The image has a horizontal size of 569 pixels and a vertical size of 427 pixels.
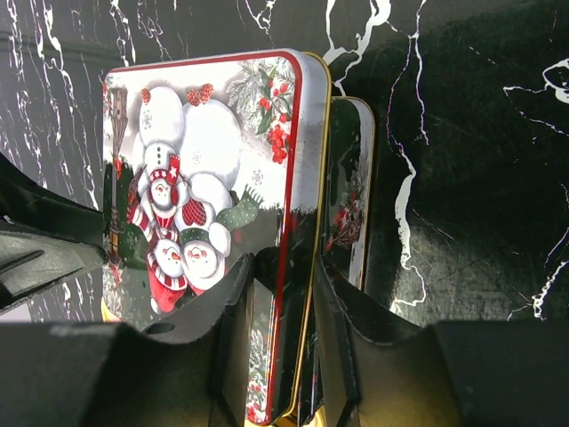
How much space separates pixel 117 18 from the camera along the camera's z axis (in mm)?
294

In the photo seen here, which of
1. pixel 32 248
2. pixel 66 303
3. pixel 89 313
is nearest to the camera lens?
pixel 32 248

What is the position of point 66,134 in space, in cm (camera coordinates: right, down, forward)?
(-26.1, -9.7, 40.5)

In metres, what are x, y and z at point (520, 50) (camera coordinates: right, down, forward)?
(0.090, -0.065, 0.133)

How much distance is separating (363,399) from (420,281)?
0.418ft

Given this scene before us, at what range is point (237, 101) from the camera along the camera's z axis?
0.144 metres

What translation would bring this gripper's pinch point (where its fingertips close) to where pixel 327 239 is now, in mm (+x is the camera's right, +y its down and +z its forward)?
(20, -9, 8)

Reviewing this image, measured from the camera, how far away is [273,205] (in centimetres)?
14.1

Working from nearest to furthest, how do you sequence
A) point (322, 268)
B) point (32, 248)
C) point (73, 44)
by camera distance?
point (322, 268) → point (32, 248) → point (73, 44)

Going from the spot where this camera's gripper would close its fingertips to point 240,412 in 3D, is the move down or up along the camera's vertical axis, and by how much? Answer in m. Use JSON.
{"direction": "down", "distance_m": 0.035}

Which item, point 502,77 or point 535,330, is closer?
point 535,330

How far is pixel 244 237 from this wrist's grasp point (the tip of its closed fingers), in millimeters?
21

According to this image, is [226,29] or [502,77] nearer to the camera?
[502,77]

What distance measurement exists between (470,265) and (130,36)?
0.305 meters

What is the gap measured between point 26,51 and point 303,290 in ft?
1.627

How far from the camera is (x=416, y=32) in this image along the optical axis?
0.507 feet

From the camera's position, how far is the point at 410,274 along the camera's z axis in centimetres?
18.0

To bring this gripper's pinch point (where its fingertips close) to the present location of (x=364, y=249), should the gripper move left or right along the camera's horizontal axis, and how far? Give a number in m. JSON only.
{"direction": "right", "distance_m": 0.043}

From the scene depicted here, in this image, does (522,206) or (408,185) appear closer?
(522,206)

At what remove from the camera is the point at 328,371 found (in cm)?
9.2

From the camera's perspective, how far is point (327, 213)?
152 millimetres

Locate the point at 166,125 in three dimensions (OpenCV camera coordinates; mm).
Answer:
(-62, -47, 177)

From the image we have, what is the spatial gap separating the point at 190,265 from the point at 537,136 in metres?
0.165

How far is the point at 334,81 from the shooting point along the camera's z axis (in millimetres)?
183

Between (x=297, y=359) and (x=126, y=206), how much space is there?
0.137 metres

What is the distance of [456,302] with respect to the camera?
0.167m

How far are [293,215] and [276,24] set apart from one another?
0.415 ft
